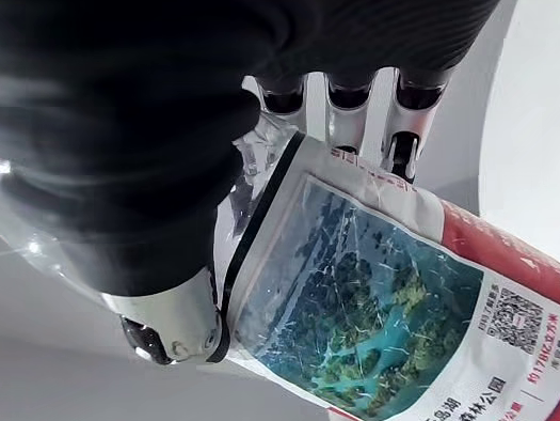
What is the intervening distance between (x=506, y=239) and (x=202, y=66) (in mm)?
100

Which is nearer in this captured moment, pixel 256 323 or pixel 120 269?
pixel 120 269

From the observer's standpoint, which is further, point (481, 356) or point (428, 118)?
point (428, 118)

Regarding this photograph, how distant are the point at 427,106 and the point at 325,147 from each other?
4.9 cm

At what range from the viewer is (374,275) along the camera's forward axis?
0.290 ft

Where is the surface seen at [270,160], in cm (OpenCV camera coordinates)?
(-0.2, -1.3, 8.8)

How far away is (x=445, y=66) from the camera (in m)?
0.09

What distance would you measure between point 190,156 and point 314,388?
81mm

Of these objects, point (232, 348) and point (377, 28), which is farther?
point (232, 348)

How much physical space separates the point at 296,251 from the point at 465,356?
5.5 cm

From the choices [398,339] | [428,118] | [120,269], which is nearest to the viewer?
[120,269]

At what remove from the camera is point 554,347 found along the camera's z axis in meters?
0.08

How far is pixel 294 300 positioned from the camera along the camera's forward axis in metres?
0.09

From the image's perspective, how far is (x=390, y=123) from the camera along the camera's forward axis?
143 millimetres

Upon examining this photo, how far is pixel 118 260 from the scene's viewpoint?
0.06 meters

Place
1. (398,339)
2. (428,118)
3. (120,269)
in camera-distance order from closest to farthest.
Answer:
(120,269) → (398,339) → (428,118)

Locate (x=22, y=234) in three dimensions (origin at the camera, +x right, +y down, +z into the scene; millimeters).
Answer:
(-81, 8, 104)

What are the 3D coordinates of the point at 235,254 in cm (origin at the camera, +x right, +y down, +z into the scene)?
(-1.2, 1.2, 8.9)

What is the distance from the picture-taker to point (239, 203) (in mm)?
85

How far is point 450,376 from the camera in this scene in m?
0.09

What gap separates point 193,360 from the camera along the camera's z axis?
8.2 centimetres

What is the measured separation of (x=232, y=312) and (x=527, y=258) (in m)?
0.09

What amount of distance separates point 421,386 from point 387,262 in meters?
0.04
